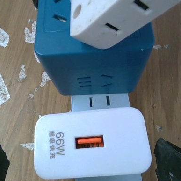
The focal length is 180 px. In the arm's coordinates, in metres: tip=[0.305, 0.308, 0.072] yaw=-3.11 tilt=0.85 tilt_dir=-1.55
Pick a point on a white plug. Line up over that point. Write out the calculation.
White plug: pixel (93, 149)
Going straight down, the gripper lands at: (81, 152)
Error right in the picture ≈ 0.005 m
Error up in the picture ≈ 0.001 m
Picture right, in the arm's axes = (cos(yaw), sin(yaw)) = (cos(-3.11), sin(-3.11)) = (-1.000, -0.032)
Picture up, in the arm's axes = (-sin(yaw), cos(yaw)) = (0.032, -1.000)
Move = error right · picture right + error up · picture up = 0.005 · (-1.000, -0.032) + 0.001 · (0.032, -1.000) = (-0.005, -0.001) m
Target = tip + move = (0.305, 0.308) + (-0.005, -0.001) = (0.300, 0.307) m
Distance to move = √((-0.005)² + (-0.001)²) = 0.005 m
Lined up already (within 0.02 m)? 0.005 < 0.02, so yes
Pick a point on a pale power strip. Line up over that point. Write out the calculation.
Pale power strip: pixel (107, 102)
Going straight down, the gripper lands at: (81, 152)
Error right in the picture ≈ 0.020 m
Error up in the picture ≈ 0.037 m
Picture right, in the arm's axes = (cos(yaw), sin(yaw)) = (cos(-3.11), sin(-3.11)) = (-1.000, -0.032)
Picture up, in the arm's axes = (-sin(yaw), cos(yaw)) = (0.032, -1.000)
Move = error right · picture right + error up · picture up = 0.020 · (-1.000, -0.032) + 0.037 · (0.032, -1.000) = (-0.019, -0.038) m
Target = tip + move = (0.305, 0.308) + (-0.019, -0.038) = (0.286, 0.270) m
Distance to move = √((-0.019)² + (-0.038)²) = 0.042 m
Lined up already (within 0.02 m)? 0.042 ≥ 0.02, so no
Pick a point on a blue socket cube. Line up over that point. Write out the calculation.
Blue socket cube: pixel (93, 63)
Going straight down, the gripper lands at: (81, 152)
Error right in the picture ≈ 0.006 m
Error up in the picture ≈ 0.043 m
Picture right, in the arm's axes = (cos(yaw), sin(yaw)) = (cos(-3.11), sin(-3.11)) = (-1.000, -0.032)
Picture up, in the arm's axes = (-sin(yaw), cos(yaw)) = (0.032, -1.000)
Move = error right · picture right + error up · picture up = 0.006 · (-1.000, -0.032) + 0.043 · (0.032, -1.000) = (-0.005, -0.043) m
Target = tip + move = (0.305, 0.308) + (-0.005, -0.043) = (0.300, 0.265) m
Distance to move = √((-0.005)² + (-0.043)²) = 0.043 m
Lined up already (within 0.02 m)? 0.043 ≥ 0.02, so no
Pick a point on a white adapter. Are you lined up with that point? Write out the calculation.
White adapter: pixel (131, 1)
Going straight down, the gripper lands at: (81, 152)
Error right in the picture ≈ 0.014 m
Error up in the picture ≈ 0.039 m
Picture right, in the arm's axes = (cos(yaw), sin(yaw)) = (cos(-3.11), sin(-3.11)) = (-1.000, -0.032)
Picture up, in the arm's axes = (-sin(yaw), cos(yaw)) = (0.032, -1.000)
Move = error right · picture right + error up · picture up = 0.014 · (-1.000, -0.032) + 0.039 · (0.032, -1.000) = (-0.013, -0.039) m
Target = tip + move = (0.305, 0.308) + (-0.013, -0.039) = (0.292, 0.269) m
Distance to move = √((-0.013)² + (-0.039)²) = 0.041 m
Lined up (within 0.02 m)? 0.041 ≥ 0.02, so no
